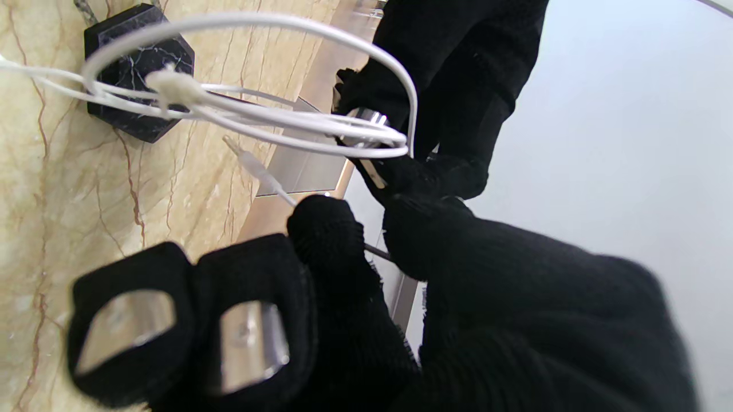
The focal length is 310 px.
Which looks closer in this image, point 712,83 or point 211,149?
point 211,149

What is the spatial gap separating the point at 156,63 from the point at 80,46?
0.045 meters

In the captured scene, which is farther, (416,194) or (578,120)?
(578,120)

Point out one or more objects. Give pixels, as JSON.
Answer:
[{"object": "jack plug", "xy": [257, 169]}]

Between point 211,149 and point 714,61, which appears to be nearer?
point 211,149

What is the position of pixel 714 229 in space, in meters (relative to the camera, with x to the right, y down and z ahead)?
(0.719, 0.048, 0.630)

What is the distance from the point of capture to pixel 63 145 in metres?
0.197

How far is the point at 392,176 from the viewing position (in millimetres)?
108

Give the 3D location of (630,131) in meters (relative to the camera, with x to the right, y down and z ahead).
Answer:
(0.589, -0.165, 0.689)

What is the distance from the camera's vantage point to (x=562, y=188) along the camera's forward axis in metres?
0.646

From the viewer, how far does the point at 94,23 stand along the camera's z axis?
0.193 m

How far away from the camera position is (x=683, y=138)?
2.252ft

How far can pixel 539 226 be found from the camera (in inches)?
24.43

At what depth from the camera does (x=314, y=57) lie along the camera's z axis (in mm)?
592

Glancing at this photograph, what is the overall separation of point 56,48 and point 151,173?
0.394 ft

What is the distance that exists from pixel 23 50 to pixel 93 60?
1.24 inches

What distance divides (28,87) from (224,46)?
0.614 ft

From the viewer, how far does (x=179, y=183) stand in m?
0.322
